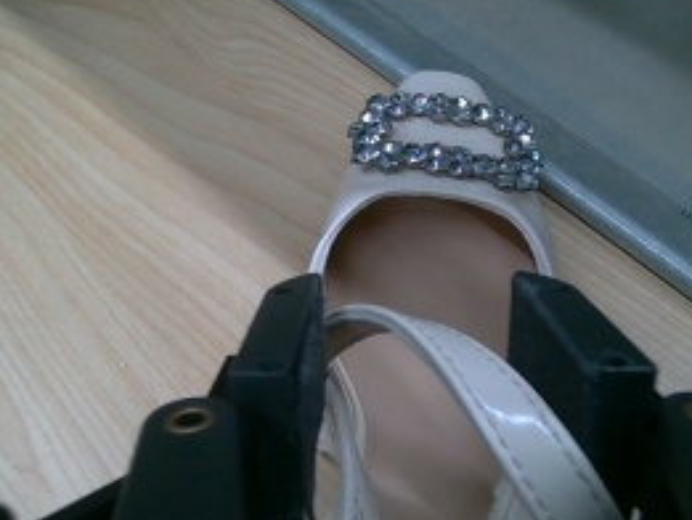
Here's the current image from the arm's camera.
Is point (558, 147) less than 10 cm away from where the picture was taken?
no

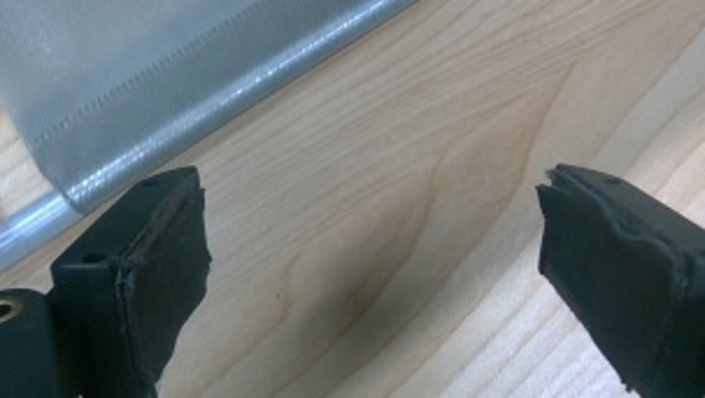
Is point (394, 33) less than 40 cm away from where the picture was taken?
yes

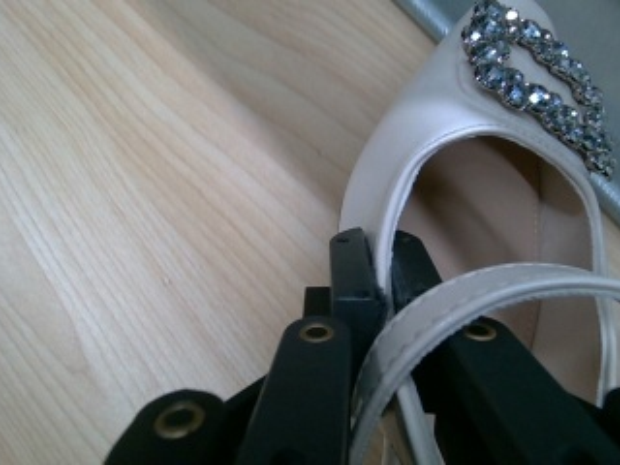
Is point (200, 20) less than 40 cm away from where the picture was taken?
yes

